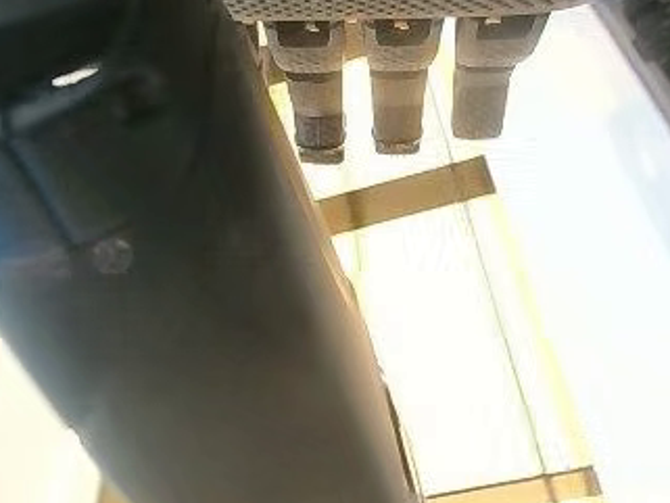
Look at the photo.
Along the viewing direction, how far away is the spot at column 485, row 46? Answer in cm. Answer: 13.9 cm.
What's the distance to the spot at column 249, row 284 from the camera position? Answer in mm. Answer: 69 mm.
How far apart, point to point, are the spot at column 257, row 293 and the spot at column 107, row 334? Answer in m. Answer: 0.017 m.
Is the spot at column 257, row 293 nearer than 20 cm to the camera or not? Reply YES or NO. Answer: YES.
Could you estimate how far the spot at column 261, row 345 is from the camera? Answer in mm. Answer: 74 mm.
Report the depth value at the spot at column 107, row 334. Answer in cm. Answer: 6.8 cm.
